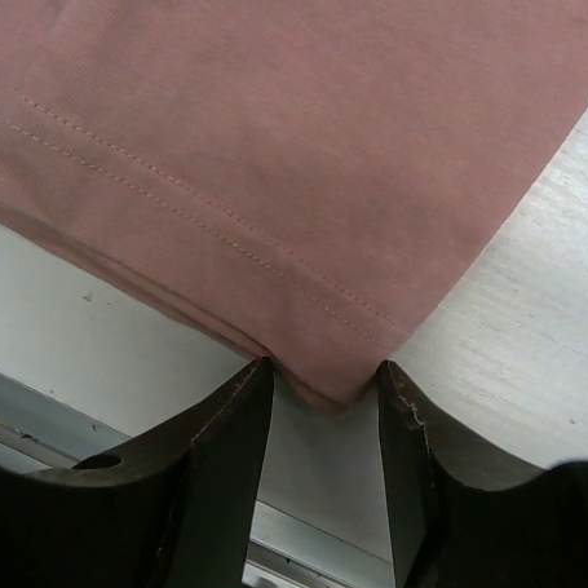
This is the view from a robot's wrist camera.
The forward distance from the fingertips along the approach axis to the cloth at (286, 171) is 1.4 inches.
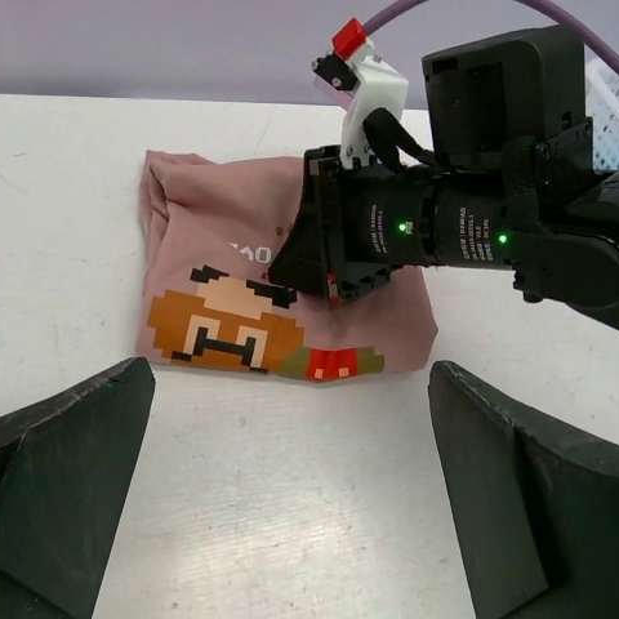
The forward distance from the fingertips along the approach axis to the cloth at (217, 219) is 9.8 inches.
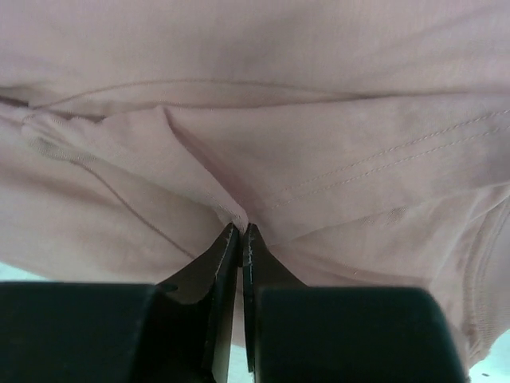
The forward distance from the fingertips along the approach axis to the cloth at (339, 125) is 1.1 inches.
